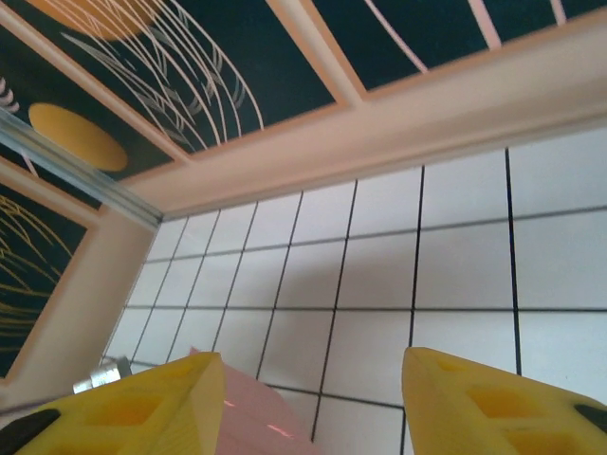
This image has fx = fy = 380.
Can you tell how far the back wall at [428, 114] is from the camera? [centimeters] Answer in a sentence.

The camera is 46.1 cm from the back wall at [428, 114].

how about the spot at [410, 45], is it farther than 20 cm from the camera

yes

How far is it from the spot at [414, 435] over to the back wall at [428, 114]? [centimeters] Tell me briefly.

roughly 44.1 cm

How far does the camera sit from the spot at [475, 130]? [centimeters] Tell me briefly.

About 46.2 cm from the camera.

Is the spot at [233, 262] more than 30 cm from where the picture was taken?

yes

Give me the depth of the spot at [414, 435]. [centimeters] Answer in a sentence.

The camera is 8.5 cm from the spot at [414, 435].

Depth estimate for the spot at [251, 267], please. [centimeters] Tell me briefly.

Approximately 59.3 cm.

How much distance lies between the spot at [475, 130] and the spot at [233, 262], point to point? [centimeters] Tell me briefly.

Somewhere around 41.0 cm.

